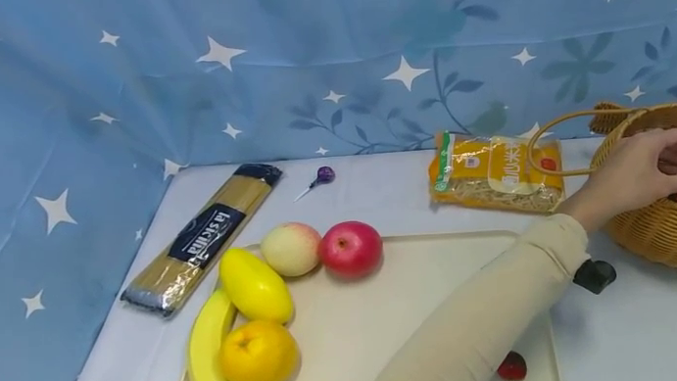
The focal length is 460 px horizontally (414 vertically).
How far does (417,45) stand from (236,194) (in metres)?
0.372

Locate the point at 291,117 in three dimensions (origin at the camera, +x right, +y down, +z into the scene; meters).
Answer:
(-0.067, -0.123, 0.721)

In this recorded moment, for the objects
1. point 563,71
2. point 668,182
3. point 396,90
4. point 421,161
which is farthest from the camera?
point 421,161

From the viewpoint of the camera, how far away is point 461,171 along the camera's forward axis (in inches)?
25.87

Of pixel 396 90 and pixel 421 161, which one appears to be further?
pixel 421 161

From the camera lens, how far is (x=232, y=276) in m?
0.598

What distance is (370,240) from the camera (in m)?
0.598

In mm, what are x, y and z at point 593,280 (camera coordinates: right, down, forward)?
(234, 95, 392)

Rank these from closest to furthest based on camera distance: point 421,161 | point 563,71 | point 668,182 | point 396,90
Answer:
point 668,182 < point 563,71 < point 396,90 < point 421,161

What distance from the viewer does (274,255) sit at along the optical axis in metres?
0.620

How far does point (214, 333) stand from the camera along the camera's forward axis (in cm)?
58.1

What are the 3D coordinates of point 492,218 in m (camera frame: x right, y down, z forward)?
(0.215, 0.045, 0.627)

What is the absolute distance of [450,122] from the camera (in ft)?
2.322

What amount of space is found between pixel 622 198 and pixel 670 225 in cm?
11.0

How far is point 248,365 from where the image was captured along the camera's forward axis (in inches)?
19.92

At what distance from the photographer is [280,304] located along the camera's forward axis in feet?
1.930

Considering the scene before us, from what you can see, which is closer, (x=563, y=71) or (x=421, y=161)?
(x=563, y=71)

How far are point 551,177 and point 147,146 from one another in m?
0.604

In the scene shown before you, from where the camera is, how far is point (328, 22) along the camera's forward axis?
0.552 m

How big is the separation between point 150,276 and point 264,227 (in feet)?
0.504

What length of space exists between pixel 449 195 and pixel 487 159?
8.5 cm

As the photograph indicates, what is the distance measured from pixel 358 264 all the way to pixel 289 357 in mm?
135
